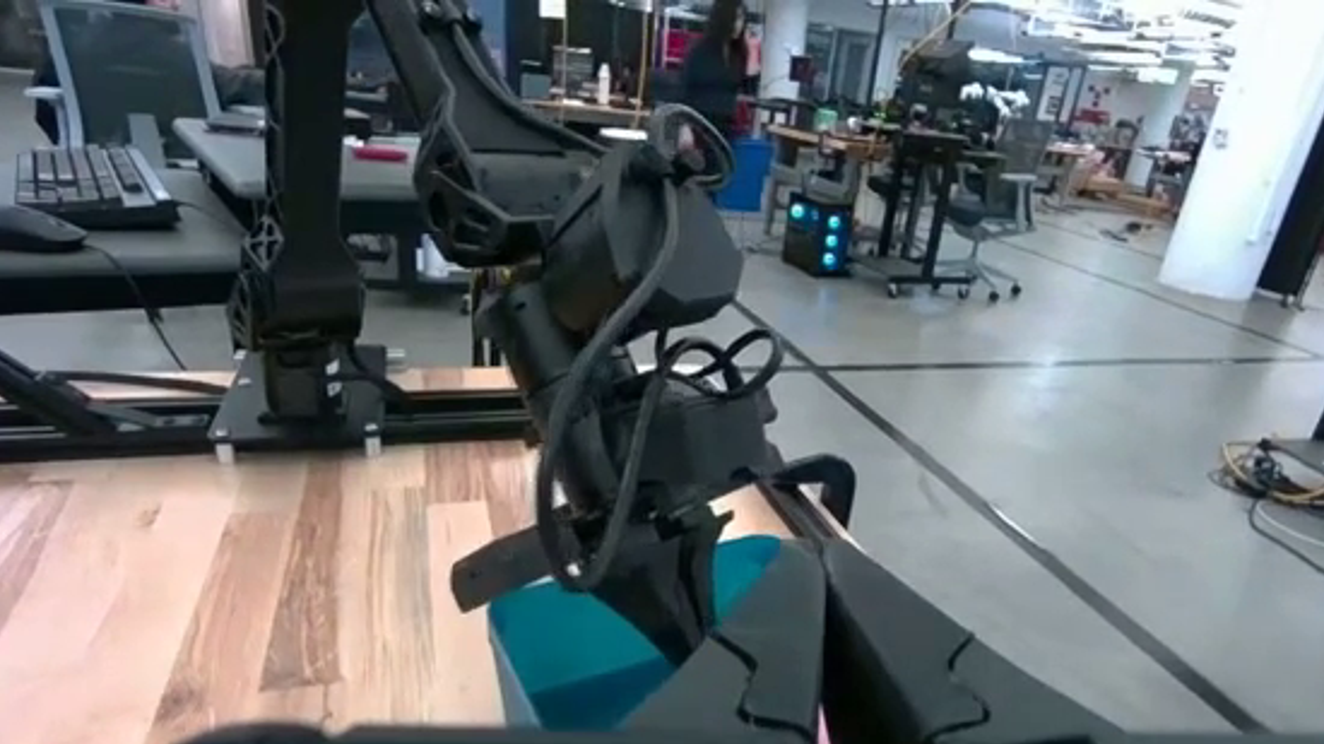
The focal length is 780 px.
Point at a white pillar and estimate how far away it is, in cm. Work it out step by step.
Location: (1289, 37)
Edges: (1212, 125), (1306, 157)
Span in pixels = √((1306 − 1212)² + (157 − 125)²) = 99 px
Actual span ≈ 57.8 cm
Depth = focal length × actual span ÷ span in pixels = 780 × 57.8 ÷ 99 = 455.4 cm
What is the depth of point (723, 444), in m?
0.34
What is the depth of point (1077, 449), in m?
2.99
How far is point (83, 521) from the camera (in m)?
0.52
